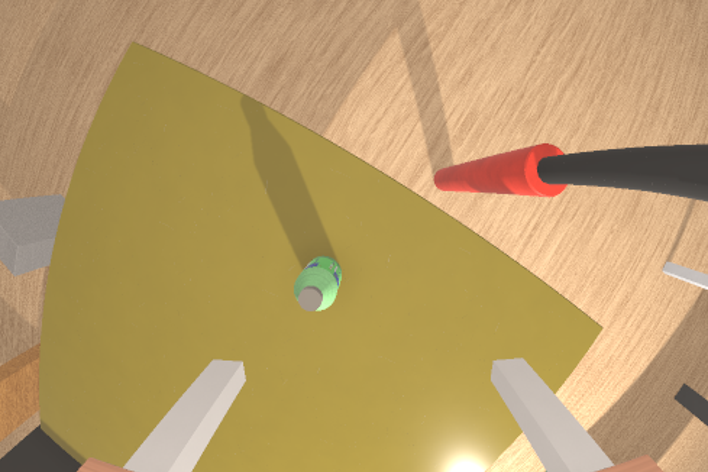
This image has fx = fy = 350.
the bottle left-right relation to gripper - Left
sideways alignment to point (426, 270) - Right: 10 cm
the bottle along-axis distance ahead of gripper - 31 cm
